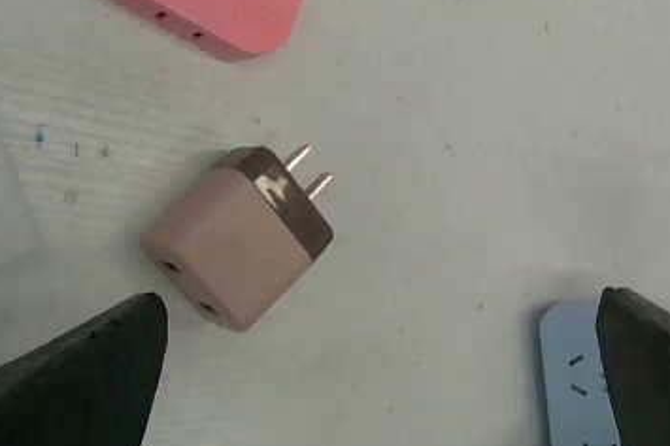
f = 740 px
Question: right or left: the brown plug position relative to gripper in the photo?
Answer: left

Question: Hey, if I nudge the gripper 110 millimetres forward, are the fingertips going to end up short of the brown plug? Reply YES or NO.
Answer: NO

